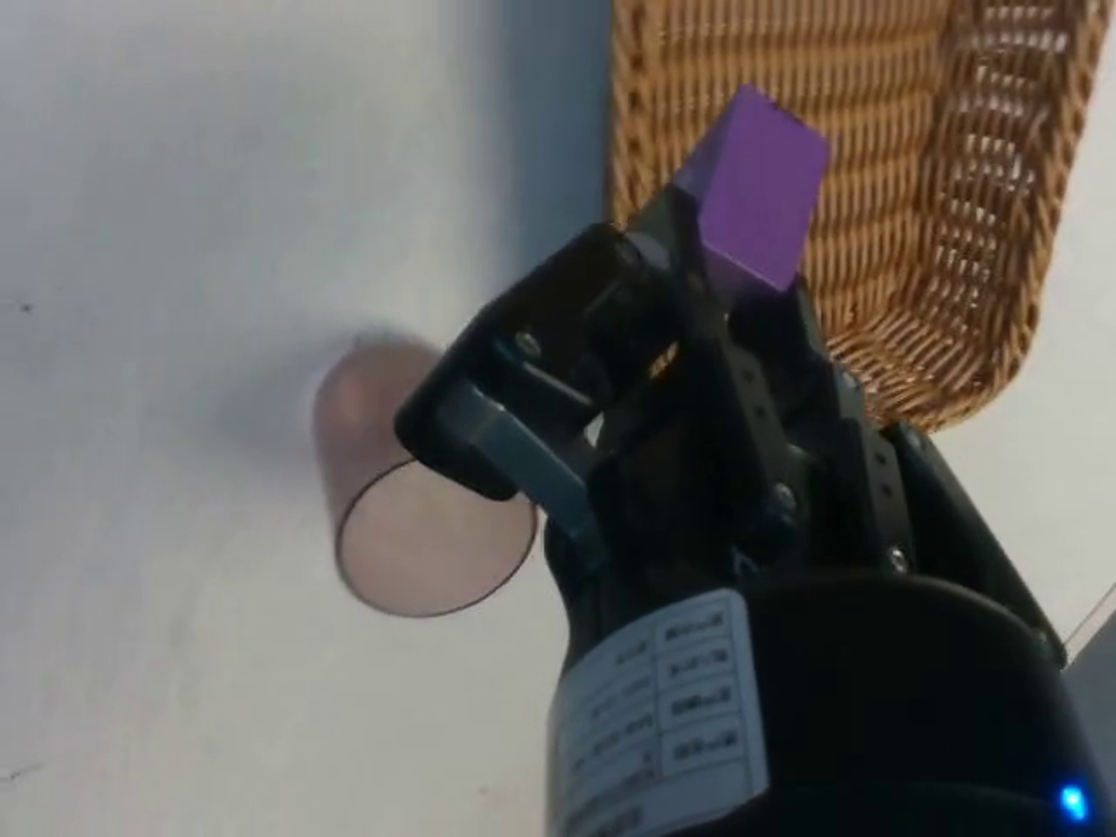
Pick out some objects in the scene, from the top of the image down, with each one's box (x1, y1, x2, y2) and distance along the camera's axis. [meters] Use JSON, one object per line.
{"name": "brown wicker basket", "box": [610, 0, 1111, 429], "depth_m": 0.427}
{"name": "clear pink plastic cup", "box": [314, 338, 537, 617], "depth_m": 0.354}

